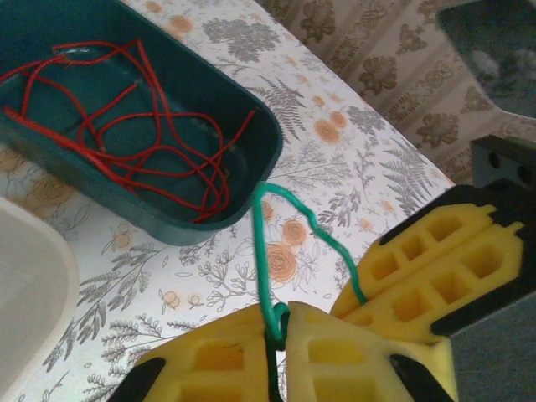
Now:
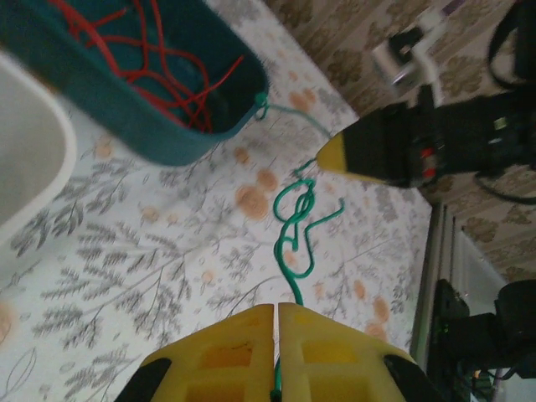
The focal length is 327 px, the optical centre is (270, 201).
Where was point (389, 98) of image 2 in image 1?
[432, 102]
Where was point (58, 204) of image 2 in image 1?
[81, 309]
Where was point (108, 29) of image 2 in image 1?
[121, 108]
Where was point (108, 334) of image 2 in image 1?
out of view
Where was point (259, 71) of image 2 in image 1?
[272, 126]
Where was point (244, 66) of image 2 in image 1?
[256, 121]
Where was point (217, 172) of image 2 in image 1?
[239, 236]
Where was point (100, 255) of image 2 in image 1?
[123, 355]
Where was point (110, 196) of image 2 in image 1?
[131, 288]
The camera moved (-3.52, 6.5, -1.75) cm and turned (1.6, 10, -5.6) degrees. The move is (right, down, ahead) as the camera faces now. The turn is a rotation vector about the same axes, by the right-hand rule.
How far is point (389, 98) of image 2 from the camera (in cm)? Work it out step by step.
Same point in image 1: (432, 102)
Lens distortion: small
With the camera's turn undone = (432, 102) rotated by (-1.6, -10, 5.6) degrees = (373, 131)
Shift in y = 131 - 98 = 33 px
Pixels from centre = 131 - 201 = -70 px
Depth = (focal length * move down - pixels from centre * move ahead) / shift = (327 * 6.5 - (-70) * (-1.75)) / 33 = (2125.5 - 122.5) / 33 = 2003 / 33 = 60.7 cm
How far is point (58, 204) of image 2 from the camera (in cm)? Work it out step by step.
Same point in image 1: (81, 309)
Lens distortion: small
With the camera's turn undone = (81, 309) rotated by (-1.6, -10, 5.6) degrees = (-19, 310)
Shift in y = 310 - 204 = 106 px
Pixels from centre = 310 - 201 = 109 px
Depth = (focal length * move down - pixels from centre * move ahead) / shift = (327 * 6.5 - 109 * (-1.75)) / 106 = (2125.5 - (-190.75)) / 106 = 2316.25 / 106 = 21.9 cm
